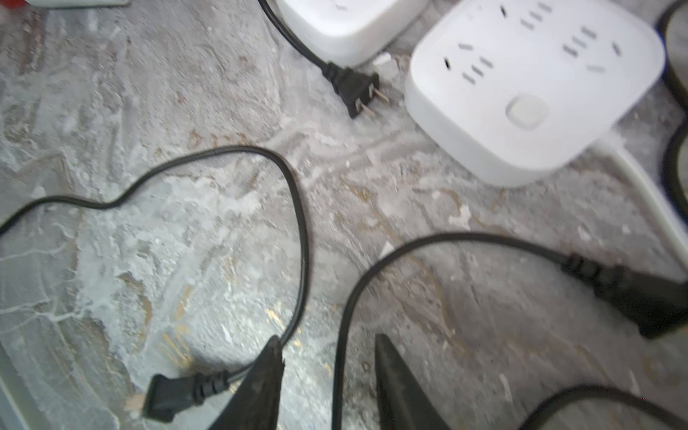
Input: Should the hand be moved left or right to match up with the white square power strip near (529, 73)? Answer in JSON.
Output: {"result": "right"}
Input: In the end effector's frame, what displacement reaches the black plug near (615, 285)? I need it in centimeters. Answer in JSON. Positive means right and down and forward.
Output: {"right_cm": 13, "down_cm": -1, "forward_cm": 2}
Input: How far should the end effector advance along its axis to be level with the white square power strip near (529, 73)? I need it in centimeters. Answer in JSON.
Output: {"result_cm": 8}
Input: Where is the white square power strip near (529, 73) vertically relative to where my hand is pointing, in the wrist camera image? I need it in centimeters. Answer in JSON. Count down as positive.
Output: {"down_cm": -9}
